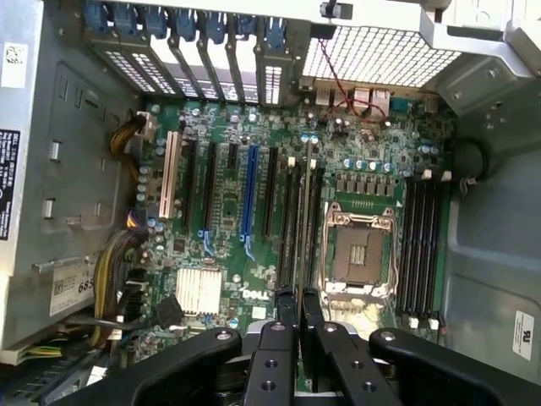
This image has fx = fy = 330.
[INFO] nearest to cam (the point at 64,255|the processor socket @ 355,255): the point at 64,255
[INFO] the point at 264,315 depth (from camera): 336 millimeters
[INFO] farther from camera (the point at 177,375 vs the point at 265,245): the point at 265,245
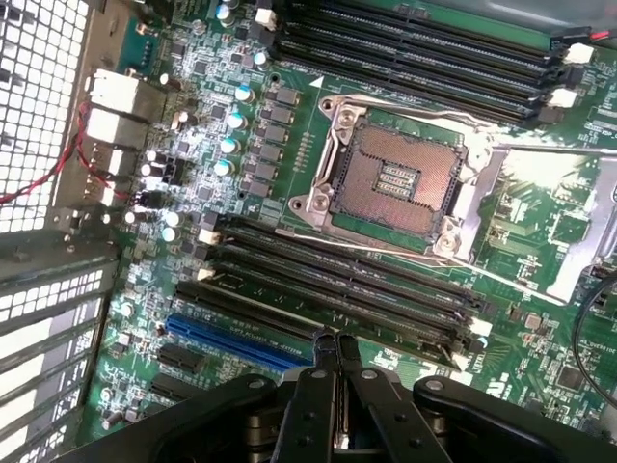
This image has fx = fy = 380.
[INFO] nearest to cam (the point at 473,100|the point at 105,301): the point at 473,100
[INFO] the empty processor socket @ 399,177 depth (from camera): 200 millimeters
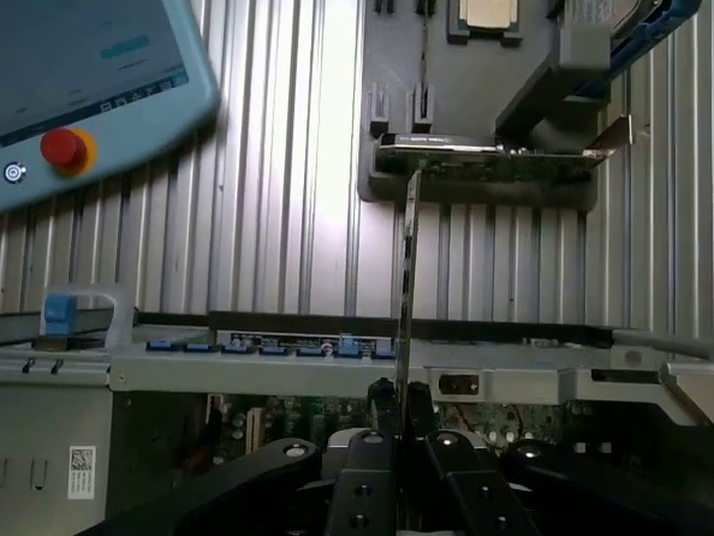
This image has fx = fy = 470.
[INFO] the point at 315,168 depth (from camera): 408 millimeters
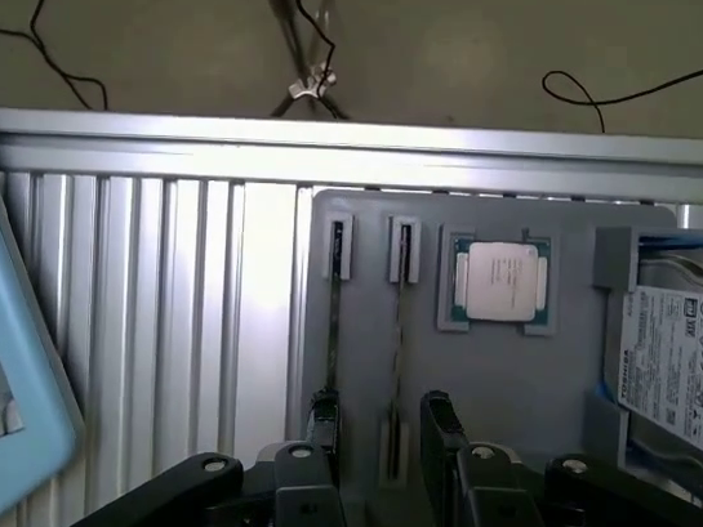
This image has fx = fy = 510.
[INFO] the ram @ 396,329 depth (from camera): 287 millimeters
